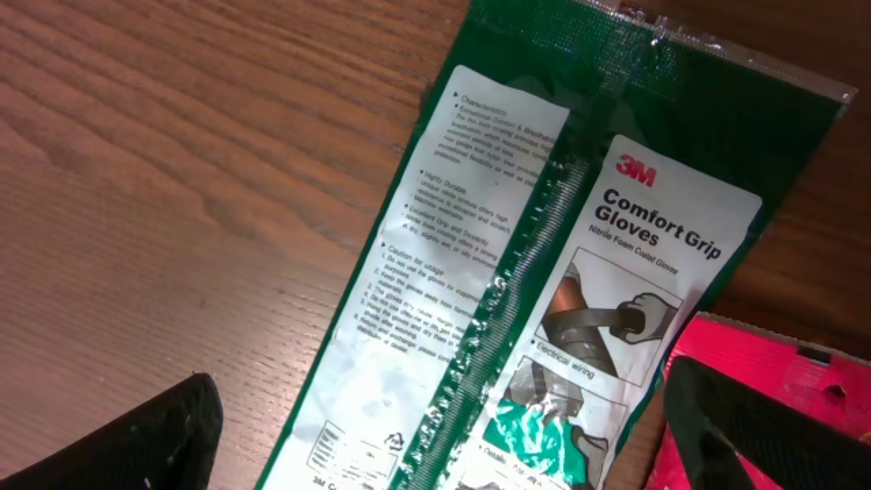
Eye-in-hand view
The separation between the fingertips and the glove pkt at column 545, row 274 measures 8.9 cm.
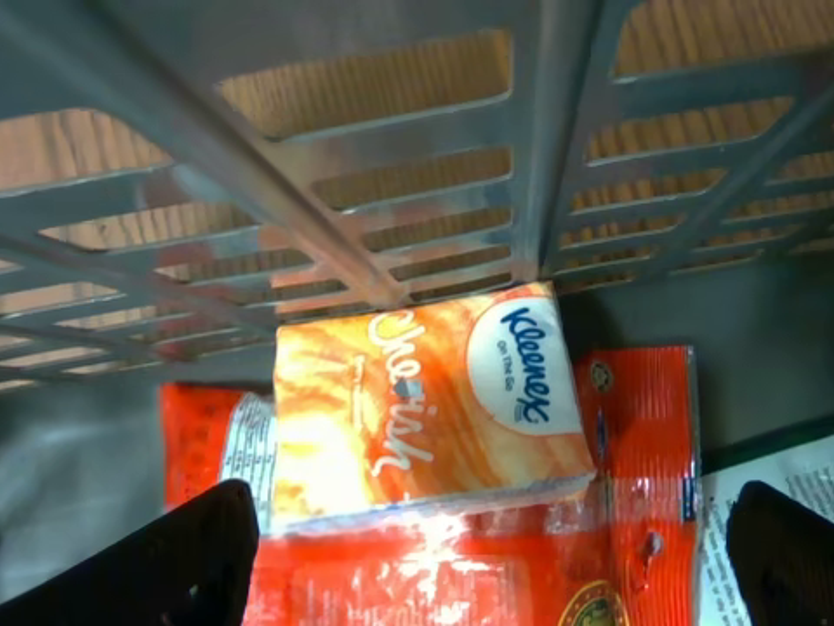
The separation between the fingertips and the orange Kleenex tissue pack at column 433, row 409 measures 3.9 cm.
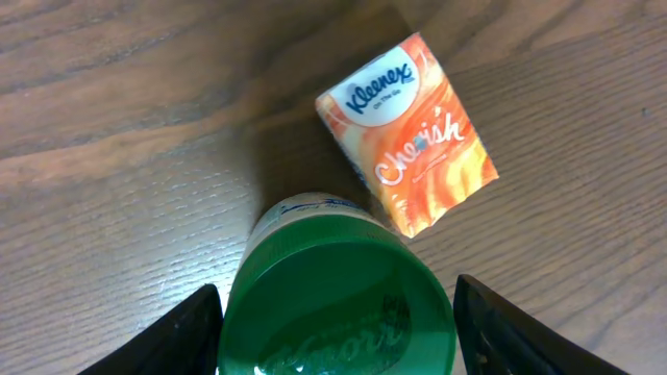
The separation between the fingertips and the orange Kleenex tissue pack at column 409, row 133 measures 8.2 cm.
